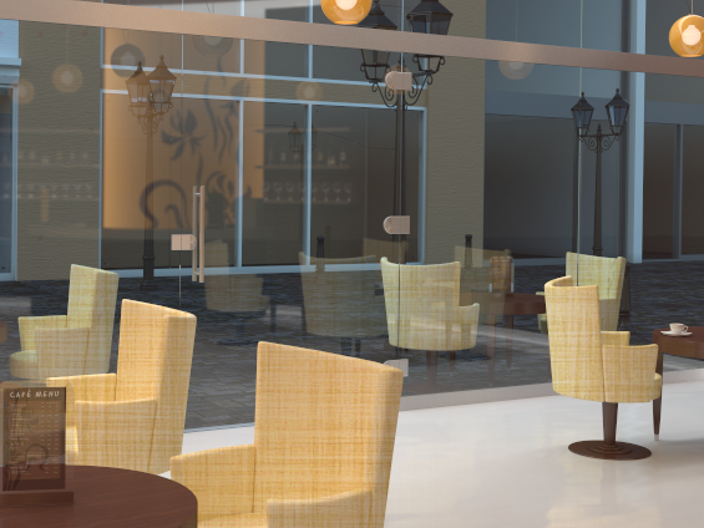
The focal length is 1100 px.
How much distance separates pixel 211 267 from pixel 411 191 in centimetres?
160

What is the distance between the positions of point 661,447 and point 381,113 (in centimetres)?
280

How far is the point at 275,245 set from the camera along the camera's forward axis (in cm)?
720

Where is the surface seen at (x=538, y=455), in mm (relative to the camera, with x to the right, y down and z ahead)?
(1088, 1113, 6584)

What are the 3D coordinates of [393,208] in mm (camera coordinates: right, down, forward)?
(283, -386, 7661)

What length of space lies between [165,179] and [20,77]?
3.51 feet

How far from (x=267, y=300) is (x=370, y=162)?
1.21 m

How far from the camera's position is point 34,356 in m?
6.43

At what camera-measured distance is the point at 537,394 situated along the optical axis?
843cm

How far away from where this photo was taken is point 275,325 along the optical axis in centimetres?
724

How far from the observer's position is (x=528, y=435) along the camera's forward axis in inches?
280

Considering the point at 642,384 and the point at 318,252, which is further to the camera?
the point at 318,252

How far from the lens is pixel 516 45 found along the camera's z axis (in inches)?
320

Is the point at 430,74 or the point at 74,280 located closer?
the point at 74,280

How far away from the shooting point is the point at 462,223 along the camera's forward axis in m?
7.98

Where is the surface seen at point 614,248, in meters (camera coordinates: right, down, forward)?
(2.05, -0.13, 8.76)

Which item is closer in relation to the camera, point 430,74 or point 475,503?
point 475,503

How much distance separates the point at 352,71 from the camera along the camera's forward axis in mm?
7422

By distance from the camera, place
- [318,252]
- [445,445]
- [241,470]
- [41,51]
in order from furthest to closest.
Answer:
[318,252] → [445,445] → [41,51] → [241,470]

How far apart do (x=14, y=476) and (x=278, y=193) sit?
14.4ft

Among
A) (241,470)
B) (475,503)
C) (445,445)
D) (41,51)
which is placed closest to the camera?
(241,470)

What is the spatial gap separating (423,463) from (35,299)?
95.6 inches

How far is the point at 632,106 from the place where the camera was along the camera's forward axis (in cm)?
877
